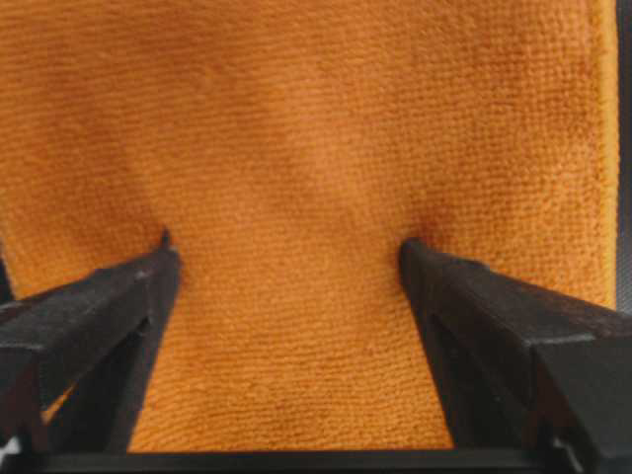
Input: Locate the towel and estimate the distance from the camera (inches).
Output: (297, 129), 6.0 in
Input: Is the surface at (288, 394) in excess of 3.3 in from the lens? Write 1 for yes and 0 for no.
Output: 1
